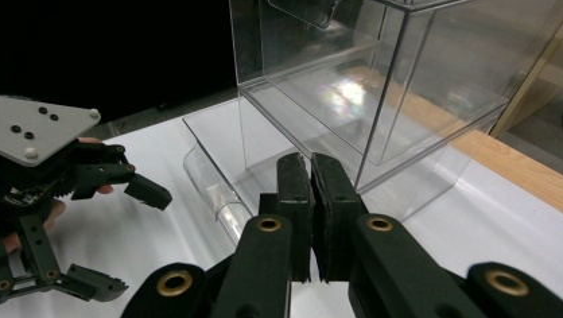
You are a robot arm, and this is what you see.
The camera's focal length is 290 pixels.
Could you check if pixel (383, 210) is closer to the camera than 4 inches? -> Nope.
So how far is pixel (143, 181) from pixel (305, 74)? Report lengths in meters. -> 0.177
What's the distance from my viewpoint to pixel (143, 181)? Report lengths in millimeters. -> 267
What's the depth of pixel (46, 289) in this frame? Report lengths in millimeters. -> 188
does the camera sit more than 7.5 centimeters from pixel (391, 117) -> Yep.
